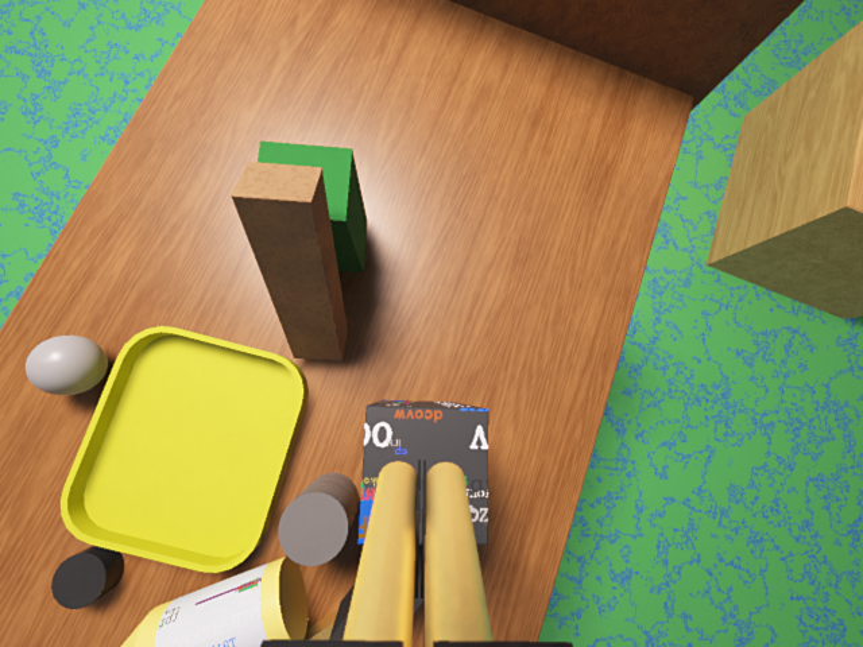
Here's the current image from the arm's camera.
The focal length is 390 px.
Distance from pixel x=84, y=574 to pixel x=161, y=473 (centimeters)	9.4
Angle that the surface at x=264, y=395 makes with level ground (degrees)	0
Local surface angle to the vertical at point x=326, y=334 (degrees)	27
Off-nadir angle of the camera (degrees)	11
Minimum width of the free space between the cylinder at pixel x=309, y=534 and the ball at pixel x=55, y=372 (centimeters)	22.4
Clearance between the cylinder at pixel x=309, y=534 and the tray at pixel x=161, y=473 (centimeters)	2.5
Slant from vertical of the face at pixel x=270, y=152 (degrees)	90
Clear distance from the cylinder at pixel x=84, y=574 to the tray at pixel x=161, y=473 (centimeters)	0.7
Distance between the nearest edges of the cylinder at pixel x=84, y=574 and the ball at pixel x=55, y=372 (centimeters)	14.2
